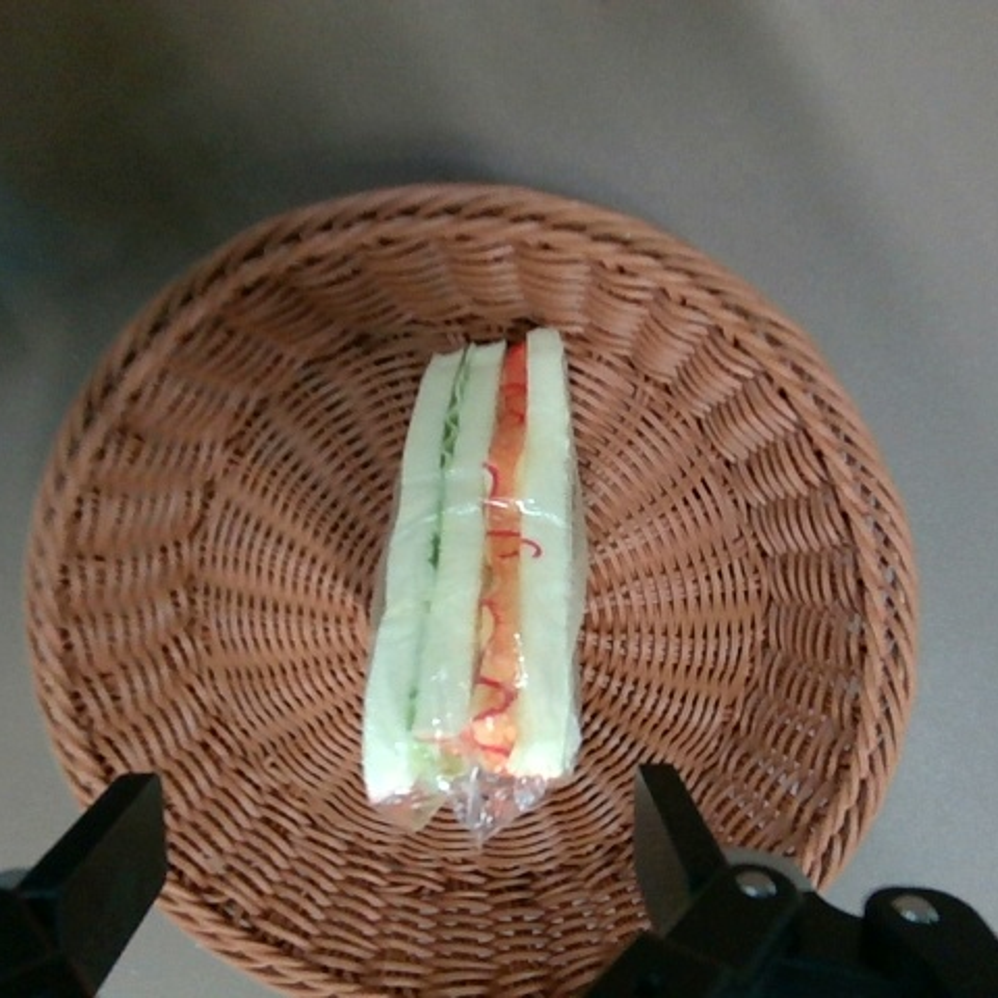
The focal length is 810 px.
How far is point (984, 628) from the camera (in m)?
0.305
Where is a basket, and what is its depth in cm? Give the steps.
Location: (762, 520)
Endpoints: (25, 591), (915, 591)
Apparent span = 915 − 25 = 890 px
Actual span ≈ 28.9 cm
Distance = focal length × actual span / apparent span = 810 × 28.9 / 890 = 26.3 cm
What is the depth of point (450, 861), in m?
0.317
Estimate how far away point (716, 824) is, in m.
0.293
